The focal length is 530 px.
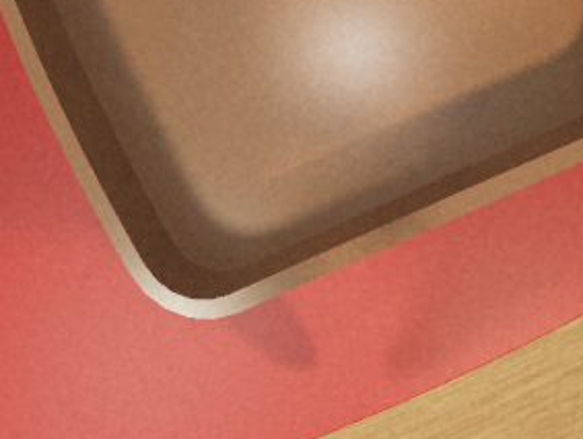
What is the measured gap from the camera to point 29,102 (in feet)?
0.506

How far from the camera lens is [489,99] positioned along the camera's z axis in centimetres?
13.2

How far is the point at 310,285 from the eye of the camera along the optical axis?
157 mm

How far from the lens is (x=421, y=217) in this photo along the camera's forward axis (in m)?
0.122

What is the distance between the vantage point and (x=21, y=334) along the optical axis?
17.9cm

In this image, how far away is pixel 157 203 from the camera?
154 mm

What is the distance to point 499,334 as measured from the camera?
153 millimetres

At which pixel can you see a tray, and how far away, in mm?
(307,46), 136 mm

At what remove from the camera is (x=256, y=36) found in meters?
0.137
